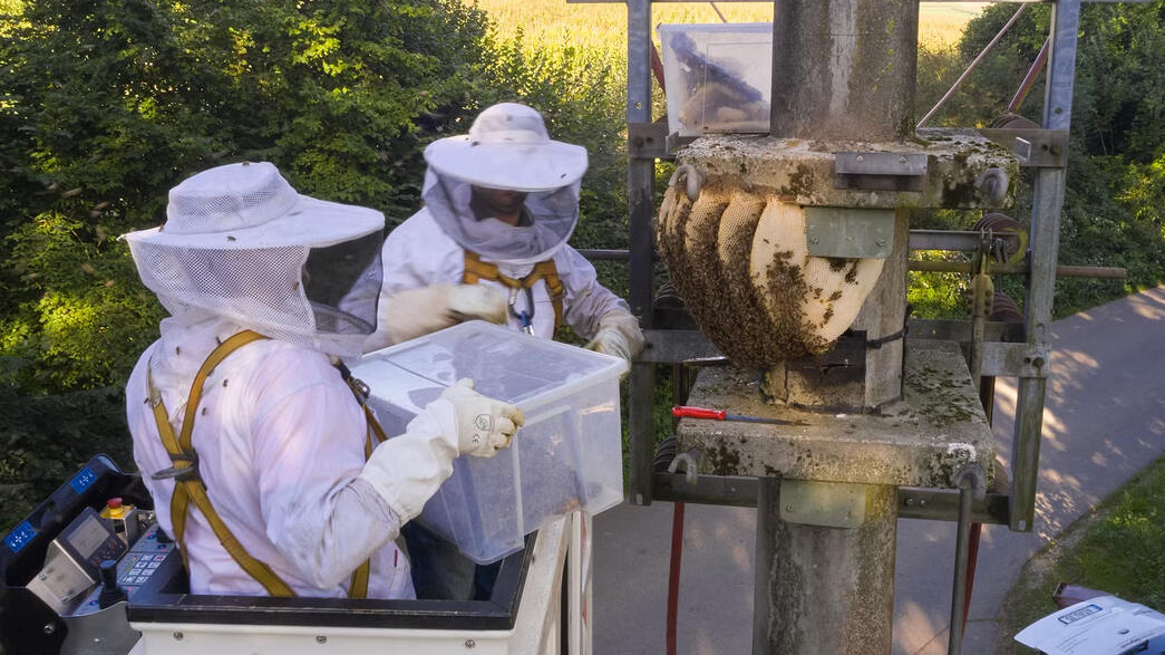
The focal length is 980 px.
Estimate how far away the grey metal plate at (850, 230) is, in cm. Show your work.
Opposite edges: (805, 230), (894, 234)
Real size across the line of sight ≈ 17.9 cm
Size in the image = √((894 - 805)² + (234 - 230)²) = 89 px
Depth = focal length · real size / size in the image = 980 · 17.9 / 89 = 197.1 cm
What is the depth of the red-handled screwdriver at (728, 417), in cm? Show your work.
Opposite edges: (672, 414), (806, 423)
Real size across the line of sight ≈ 30.5 cm
Size in the image = √((806 - 672)² + (423 - 414)²) = 134 px
Depth = focal length · real size / size in the image = 980 · 30.5 / 134 = 223.1 cm
